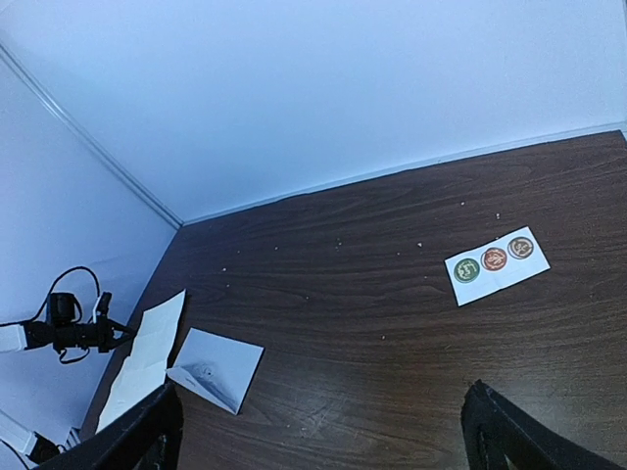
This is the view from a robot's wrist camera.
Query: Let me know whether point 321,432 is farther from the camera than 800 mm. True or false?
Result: False.
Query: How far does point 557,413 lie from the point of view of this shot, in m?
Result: 0.215 m.
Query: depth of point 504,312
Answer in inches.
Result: 12.2 in.
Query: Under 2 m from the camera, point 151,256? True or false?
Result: True.
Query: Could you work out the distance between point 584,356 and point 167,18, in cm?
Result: 75.3 cm.
